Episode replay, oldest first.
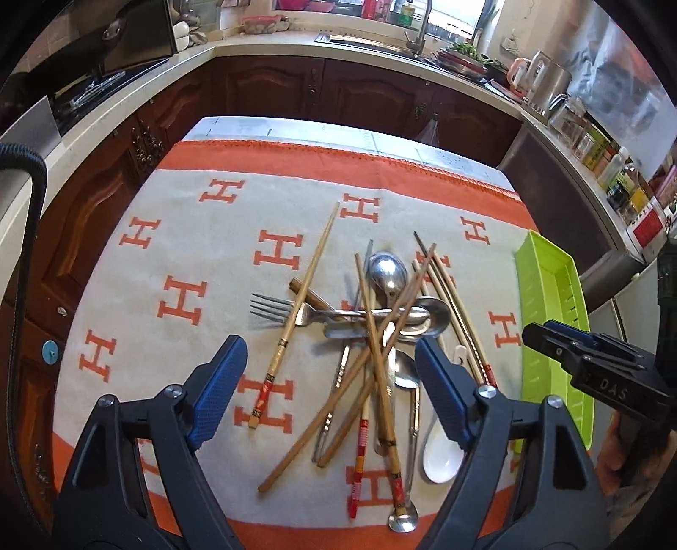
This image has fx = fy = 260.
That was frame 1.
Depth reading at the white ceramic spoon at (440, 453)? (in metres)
0.166 metres

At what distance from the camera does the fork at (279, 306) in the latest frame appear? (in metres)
0.228 metres

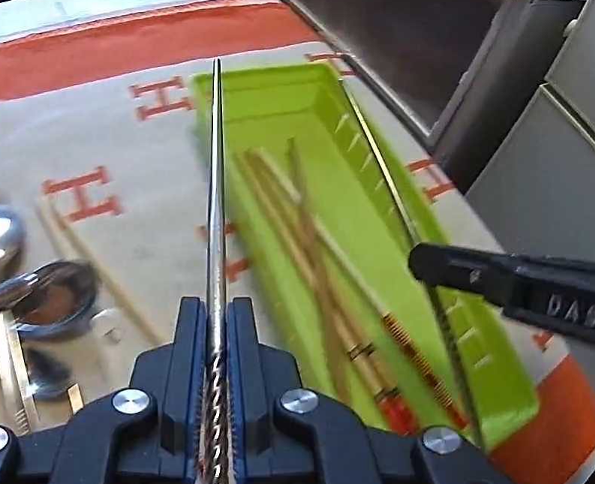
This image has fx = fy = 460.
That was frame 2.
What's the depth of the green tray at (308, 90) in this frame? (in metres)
0.367 metres

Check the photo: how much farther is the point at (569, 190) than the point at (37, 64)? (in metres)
0.235 metres

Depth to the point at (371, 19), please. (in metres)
0.768 metres

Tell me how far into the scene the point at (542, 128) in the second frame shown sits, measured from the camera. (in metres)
0.593 metres

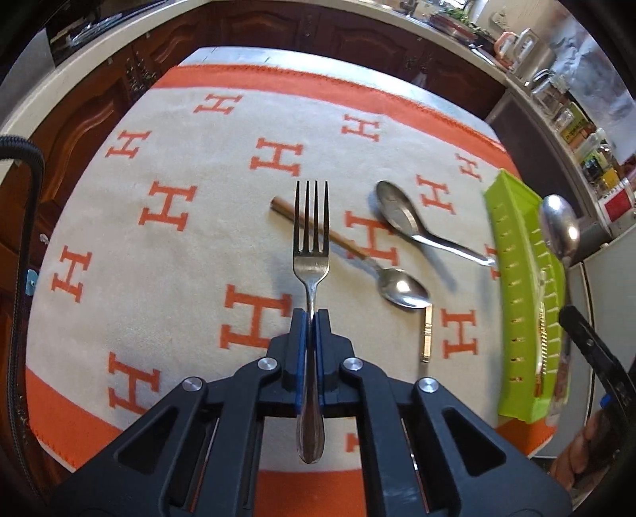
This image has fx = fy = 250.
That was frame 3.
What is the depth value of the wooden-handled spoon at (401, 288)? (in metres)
0.182 metres

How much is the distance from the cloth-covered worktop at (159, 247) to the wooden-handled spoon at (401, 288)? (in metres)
0.192 metres

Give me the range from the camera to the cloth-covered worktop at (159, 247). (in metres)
0.163 metres

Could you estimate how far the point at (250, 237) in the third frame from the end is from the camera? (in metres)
0.267 metres

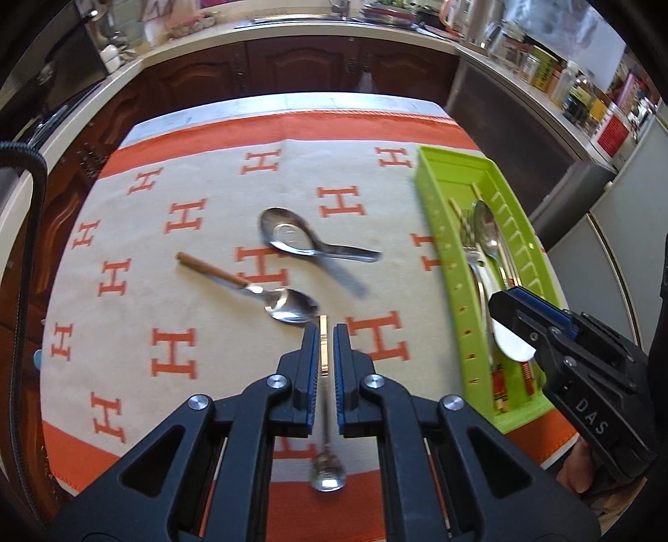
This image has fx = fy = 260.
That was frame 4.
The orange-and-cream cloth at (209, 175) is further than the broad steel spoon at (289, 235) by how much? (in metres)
0.048 metres

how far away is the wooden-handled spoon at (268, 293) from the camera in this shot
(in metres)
0.215 metres

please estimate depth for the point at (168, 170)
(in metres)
0.294 metres

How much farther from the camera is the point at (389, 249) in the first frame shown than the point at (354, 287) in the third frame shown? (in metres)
0.106 metres

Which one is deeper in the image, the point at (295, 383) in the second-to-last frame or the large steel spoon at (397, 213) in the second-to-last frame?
The large steel spoon at (397, 213) in the second-to-last frame

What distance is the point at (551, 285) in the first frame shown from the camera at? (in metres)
0.306 metres

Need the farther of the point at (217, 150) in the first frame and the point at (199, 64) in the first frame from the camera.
The point at (199, 64) in the first frame

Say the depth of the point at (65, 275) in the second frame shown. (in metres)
0.237 metres

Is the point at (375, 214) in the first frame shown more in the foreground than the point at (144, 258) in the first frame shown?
Nope

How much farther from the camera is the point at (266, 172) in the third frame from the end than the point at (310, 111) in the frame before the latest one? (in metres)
0.071 metres

